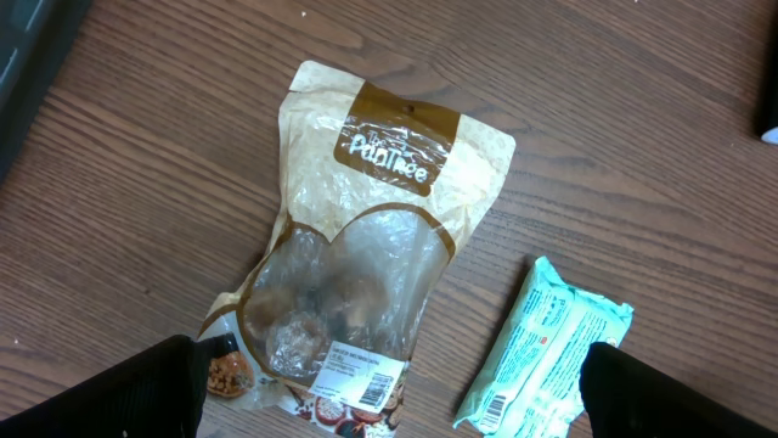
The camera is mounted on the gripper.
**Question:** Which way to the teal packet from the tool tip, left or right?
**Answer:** Right.

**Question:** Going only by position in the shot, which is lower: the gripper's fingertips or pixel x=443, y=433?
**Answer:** Pixel x=443, y=433.

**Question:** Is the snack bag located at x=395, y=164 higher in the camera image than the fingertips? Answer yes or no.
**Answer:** Yes.

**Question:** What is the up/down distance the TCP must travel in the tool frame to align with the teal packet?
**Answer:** Down: 15.4 cm.

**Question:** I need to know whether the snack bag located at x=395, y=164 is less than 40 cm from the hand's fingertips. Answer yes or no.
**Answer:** Yes.

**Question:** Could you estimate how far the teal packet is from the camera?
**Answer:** ~26.3 cm.

